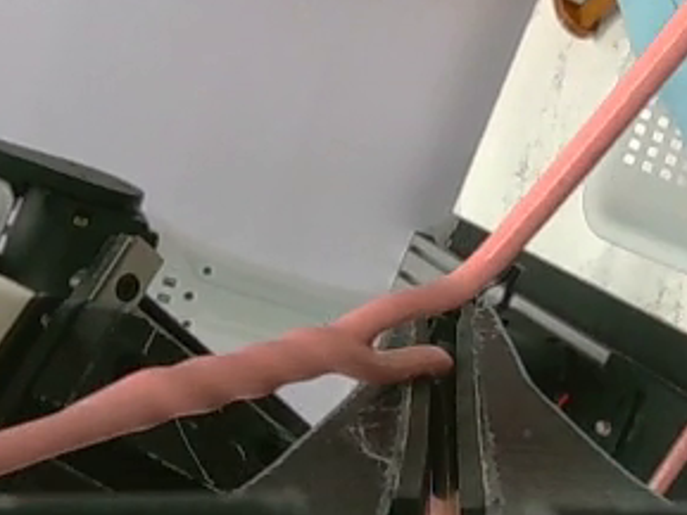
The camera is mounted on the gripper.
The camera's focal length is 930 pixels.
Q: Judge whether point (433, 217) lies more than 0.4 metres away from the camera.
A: Yes.
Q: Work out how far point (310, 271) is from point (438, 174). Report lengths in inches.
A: ~6.7 inches.
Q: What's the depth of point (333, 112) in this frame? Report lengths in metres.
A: ~0.931 metres.
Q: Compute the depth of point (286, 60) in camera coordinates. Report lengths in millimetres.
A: ~900 millimetres.
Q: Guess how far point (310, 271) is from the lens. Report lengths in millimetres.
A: ~973 millimetres.
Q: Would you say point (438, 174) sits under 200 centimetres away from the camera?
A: Yes.
